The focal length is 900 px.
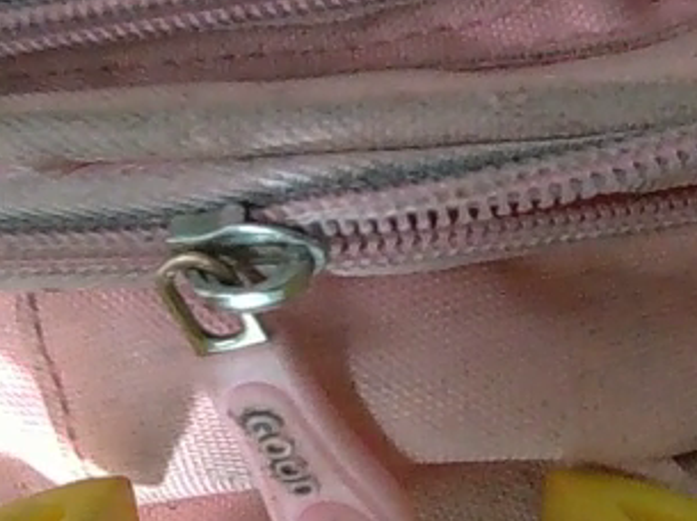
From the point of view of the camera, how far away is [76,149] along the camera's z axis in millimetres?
86

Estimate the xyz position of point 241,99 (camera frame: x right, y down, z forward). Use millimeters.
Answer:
(-10, -15, 84)

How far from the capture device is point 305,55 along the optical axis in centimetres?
9.8

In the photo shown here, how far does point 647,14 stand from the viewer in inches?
3.77

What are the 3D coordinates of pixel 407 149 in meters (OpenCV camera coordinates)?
(0.006, -0.011, 0.084)

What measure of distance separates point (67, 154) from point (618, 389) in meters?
0.061

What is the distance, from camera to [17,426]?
103 mm

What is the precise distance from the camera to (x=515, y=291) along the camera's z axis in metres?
0.095

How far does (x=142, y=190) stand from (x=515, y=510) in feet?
0.171

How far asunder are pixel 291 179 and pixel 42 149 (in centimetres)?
2.5

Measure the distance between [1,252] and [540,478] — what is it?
0.061 metres

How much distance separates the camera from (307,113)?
0.274 feet

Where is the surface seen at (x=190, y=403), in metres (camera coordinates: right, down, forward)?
(-0.017, 0.015, 0.098)

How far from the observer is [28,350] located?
0.322 feet

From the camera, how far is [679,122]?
0.276 feet

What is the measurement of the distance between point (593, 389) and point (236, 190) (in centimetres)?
4.3

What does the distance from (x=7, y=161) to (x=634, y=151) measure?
6.0 cm

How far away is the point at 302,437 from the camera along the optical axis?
0.091 meters
